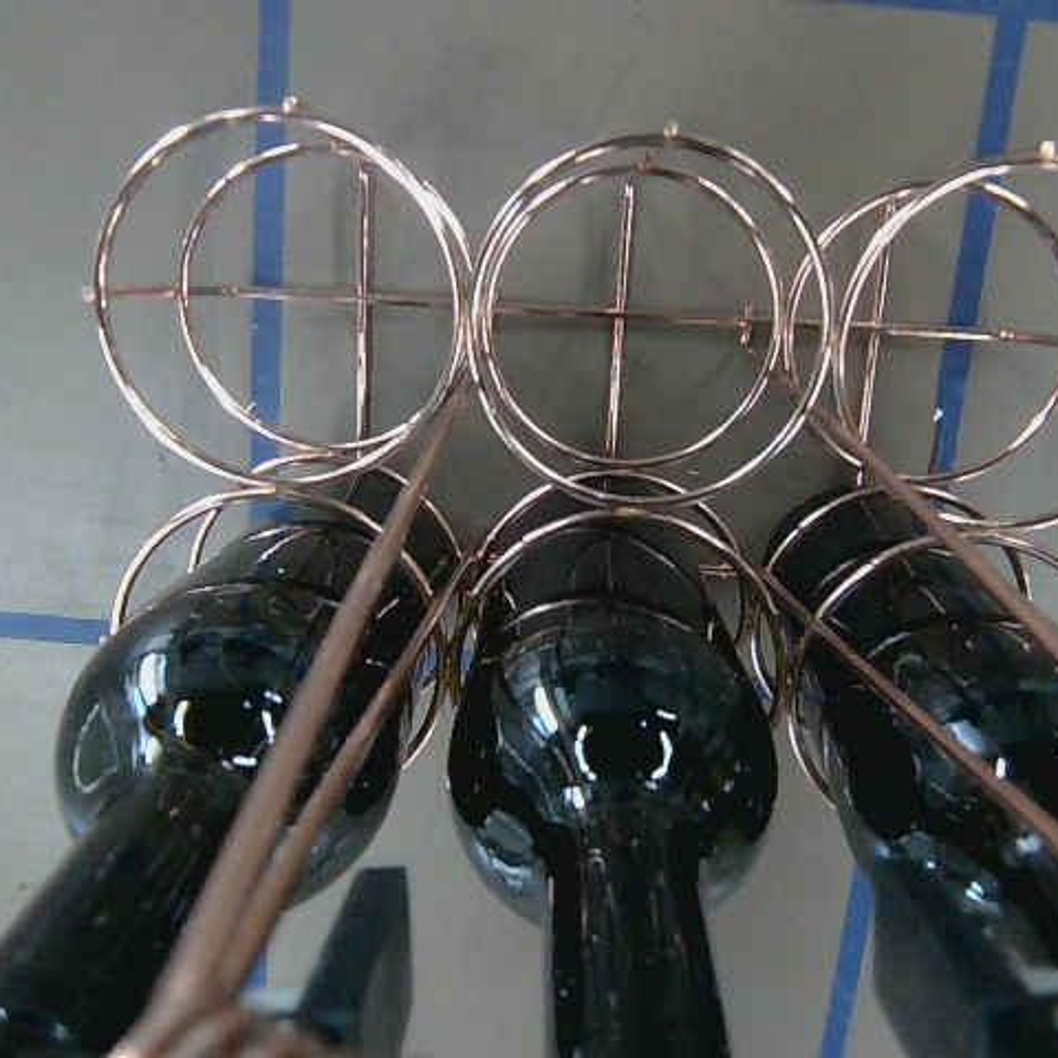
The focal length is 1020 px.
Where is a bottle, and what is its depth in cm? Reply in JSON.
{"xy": [613, 772], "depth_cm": 18.8}
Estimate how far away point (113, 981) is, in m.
0.135
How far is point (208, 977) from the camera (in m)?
0.143
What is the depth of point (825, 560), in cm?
29.3
